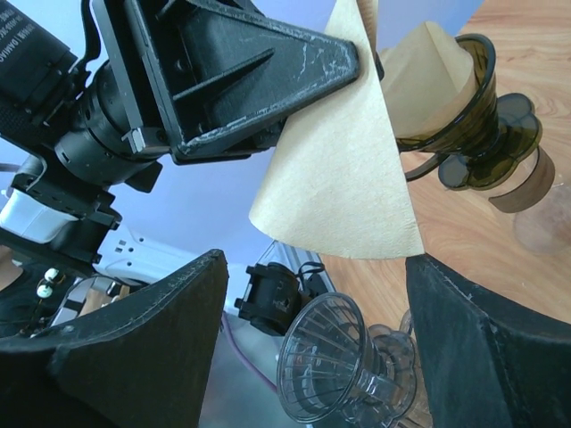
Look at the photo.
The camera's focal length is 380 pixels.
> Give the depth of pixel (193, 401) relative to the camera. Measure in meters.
approx. 0.113 meters
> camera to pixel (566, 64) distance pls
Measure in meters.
approx. 0.447 meters
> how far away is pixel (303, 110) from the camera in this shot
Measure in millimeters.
approx. 156 millimeters
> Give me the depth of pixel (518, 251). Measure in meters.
approx. 0.389 meters
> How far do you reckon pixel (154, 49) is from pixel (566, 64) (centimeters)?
approx. 51.0 centimeters
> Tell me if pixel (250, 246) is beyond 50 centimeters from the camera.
yes
